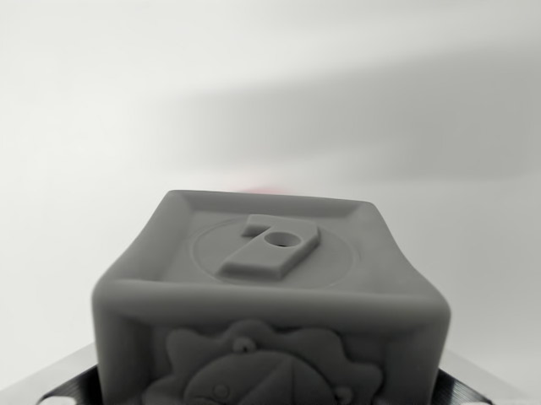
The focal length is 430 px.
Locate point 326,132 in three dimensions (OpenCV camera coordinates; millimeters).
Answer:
(28, -42, 247)

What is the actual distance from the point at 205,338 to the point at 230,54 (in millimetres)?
196

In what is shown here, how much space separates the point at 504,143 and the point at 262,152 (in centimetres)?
14.0

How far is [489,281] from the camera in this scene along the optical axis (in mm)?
274

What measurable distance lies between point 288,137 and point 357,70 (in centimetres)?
5.3

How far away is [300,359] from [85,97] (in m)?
0.221

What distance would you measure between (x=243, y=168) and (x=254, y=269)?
179mm

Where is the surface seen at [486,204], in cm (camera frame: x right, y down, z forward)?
(12.6, 0.0, 25.9)

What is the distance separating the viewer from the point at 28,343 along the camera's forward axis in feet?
0.946

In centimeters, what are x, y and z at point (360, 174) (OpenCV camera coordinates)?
(4.9, -1.8, 25.4)

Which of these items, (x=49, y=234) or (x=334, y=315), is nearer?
(x=334, y=315)

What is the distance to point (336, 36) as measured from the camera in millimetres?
233

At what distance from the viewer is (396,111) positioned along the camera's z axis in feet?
0.800

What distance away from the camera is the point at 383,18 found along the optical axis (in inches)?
9.05

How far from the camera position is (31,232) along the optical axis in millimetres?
266

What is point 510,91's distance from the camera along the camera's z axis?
0.240m

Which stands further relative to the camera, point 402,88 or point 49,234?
point 49,234

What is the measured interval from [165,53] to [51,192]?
0.356ft

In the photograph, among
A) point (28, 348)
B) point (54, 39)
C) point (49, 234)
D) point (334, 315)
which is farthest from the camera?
point (28, 348)

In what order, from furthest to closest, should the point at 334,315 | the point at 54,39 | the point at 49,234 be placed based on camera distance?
the point at 49,234 > the point at 54,39 > the point at 334,315

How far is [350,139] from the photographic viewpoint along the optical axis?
249 mm

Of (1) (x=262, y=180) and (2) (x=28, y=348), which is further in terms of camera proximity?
(2) (x=28, y=348)

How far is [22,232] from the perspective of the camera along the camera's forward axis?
266 mm
